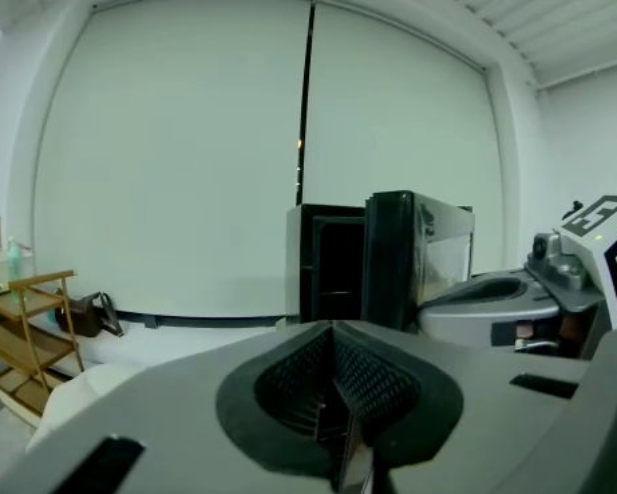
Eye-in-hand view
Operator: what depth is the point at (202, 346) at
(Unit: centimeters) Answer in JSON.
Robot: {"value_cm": 92.3}
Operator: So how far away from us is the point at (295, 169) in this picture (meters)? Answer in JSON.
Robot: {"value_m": 0.977}
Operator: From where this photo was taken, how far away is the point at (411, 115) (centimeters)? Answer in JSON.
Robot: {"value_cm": 106.0}
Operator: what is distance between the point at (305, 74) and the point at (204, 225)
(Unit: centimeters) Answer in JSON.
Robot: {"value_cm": 100.0}
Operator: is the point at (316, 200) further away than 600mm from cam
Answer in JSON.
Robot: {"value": true}
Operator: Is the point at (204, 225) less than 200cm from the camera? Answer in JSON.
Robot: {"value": true}
